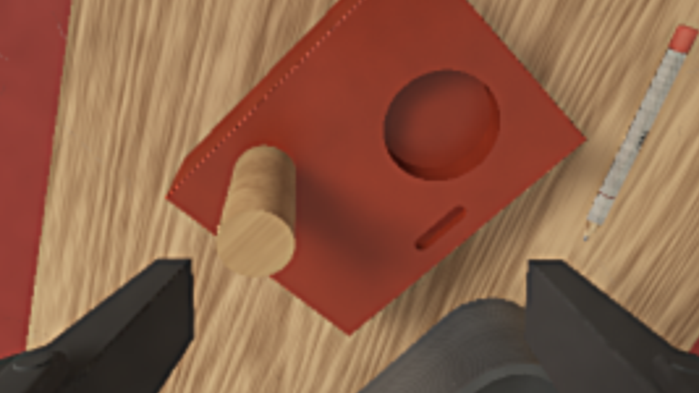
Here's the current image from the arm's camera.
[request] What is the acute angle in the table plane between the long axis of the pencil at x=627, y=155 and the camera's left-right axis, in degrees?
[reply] about 75°
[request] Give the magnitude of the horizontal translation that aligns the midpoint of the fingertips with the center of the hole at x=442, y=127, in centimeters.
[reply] about 4 cm
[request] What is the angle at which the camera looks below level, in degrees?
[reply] about 62°
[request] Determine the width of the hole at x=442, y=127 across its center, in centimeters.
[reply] about 5 cm
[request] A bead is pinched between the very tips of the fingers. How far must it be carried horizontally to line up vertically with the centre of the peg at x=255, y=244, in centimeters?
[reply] about 3 cm
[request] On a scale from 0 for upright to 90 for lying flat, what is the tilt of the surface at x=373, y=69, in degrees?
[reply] about 90°
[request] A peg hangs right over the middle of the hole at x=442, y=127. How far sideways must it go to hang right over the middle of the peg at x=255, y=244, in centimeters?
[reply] about 7 cm
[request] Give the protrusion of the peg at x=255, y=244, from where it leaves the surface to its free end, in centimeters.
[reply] about 5 cm
